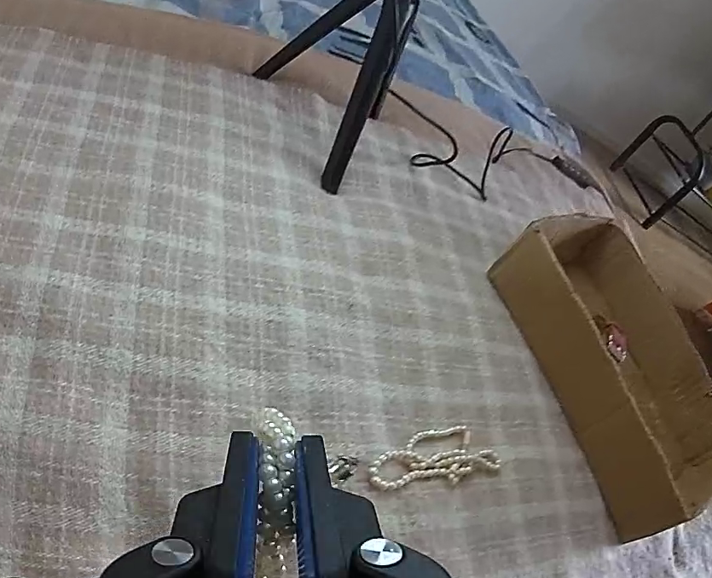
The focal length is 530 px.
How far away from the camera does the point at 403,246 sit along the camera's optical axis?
15.20 inches

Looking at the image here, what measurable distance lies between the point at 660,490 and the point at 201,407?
1.023ft

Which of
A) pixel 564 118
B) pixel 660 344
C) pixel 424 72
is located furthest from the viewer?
pixel 564 118

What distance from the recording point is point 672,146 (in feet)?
6.41

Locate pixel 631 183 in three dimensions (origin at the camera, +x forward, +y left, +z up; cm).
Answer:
(191.3, -113.6, 43.2)

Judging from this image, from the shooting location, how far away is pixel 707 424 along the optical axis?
1.371 feet

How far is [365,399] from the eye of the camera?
0.961 feet

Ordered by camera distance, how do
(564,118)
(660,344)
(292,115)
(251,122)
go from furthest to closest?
1. (564,118)
2. (660,344)
3. (292,115)
4. (251,122)

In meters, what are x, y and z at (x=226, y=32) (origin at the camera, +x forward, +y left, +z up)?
(0.457, 0.117, 0.250)

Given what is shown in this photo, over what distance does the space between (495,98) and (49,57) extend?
0.62m

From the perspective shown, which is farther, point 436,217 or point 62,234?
point 436,217

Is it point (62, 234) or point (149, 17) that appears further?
point (149, 17)

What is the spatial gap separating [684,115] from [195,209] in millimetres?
2509

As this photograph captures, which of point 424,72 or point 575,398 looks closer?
point 575,398

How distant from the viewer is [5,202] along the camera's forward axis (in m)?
0.24

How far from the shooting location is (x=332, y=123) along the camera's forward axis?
0.44m

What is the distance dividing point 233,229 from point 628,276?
388mm

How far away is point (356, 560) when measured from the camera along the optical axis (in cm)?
7.4

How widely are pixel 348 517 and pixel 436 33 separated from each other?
89.1cm

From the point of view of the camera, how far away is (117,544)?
0.602ft

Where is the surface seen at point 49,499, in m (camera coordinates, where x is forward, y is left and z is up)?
(0.179, 0.125, -0.088)

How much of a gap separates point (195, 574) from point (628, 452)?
0.35m

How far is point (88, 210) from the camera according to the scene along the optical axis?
0.27 meters
